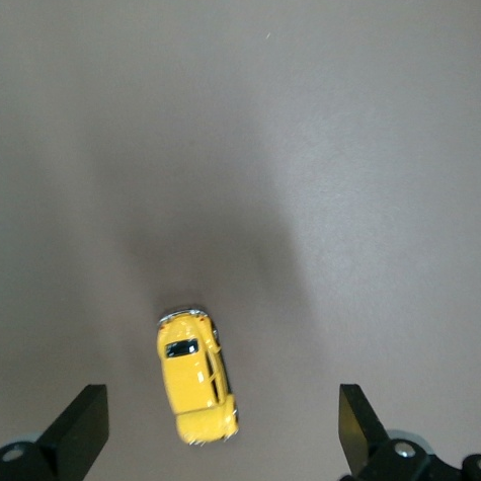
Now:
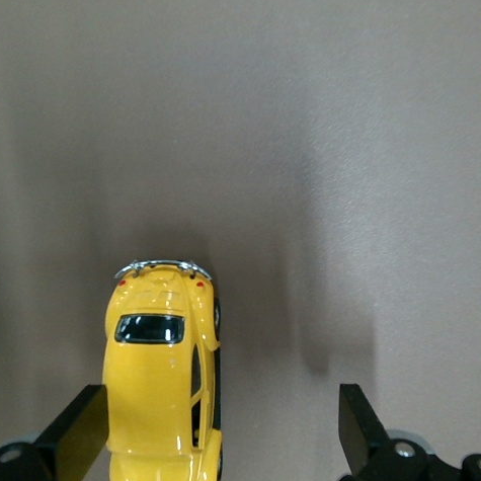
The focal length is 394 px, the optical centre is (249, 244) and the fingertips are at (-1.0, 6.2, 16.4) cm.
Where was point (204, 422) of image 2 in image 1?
[220, 389]
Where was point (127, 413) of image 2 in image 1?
[178, 392]
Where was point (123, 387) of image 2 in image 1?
[174, 380]
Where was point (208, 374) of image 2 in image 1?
[217, 364]
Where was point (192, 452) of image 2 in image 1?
[217, 406]
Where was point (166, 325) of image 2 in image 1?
[189, 345]
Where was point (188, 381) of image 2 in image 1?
[206, 370]
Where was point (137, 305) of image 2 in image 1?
[172, 338]
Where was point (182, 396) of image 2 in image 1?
[204, 379]
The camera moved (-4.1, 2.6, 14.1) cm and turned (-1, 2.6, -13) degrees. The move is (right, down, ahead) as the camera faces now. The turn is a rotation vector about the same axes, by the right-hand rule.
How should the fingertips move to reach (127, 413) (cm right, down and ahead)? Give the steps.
Same point in image 1: (178, 392)
Lens distortion: small
Without the rotation = (178, 392) rotated by (1, -2.6, 13) degrees = (129, 364)
Disparity in y = 364 - 413 = -49 px
Pixels from centre = 364 - 244 = 120 px
Depth = (focal length · move down - pixels from centre · move ahead) / disparity = (394 · 2.6 - 120 · 14.1) / (-49) = (1024.4 - 1692) / (-49) = -667.6 / (-49) = 13.6 cm
Right of the camera = (x - centre x) · depth / focal length = (127 - 249) · 13.6 / 394 = -4.2 cm
Down from the camera = (y - centre y) · depth / focal length = (413 - 244) · 13.6 / 394 = 5.8 cm
From the fingertips = (right, down, depth) - fingertips = (-4.2, 5.8, 13.6) - (-1.0, 6.2, 16.4) = (-3.2, -0.4, -2.8) cm
Is that point where the fingertips would close? maybe
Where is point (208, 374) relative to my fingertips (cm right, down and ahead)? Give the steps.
Same point in image 1: (217, 364)
Lens distortion: small
Without the rotation = (217, 364) rotated by (1, -2.6, 13) degrees = (174, 345)
Disparity in x = 174 - 208 = -34 px
Pixels from centre = 174 - 249 = -75 px
Depth = (focal length · move right - pixels from centre · move ahead) / disparity = (394 · (-4.1) - (-75) · 14.1) / (-34) = (-1615.4 - (-1057.5)) / (-34) = -557.9 / (-34) = 16.4 cm
Right of the camera = (x - centre x) · depth / focal length = (208 - 249) · 16.4 / 394 = -1.7 cm
Down from the camera = (y - centre y) · depth / focal length = (374 - 244) · 16.4 / 394 = 5.4 cm
From the fingertips = (right, down, depth) - fingertips = (-1.7, 5.4, 16.4) - (-1.0, 6.2, 16.4) = (-0.7, -0.8, 0.0) cm
Is that point where the fingertips would close? yes
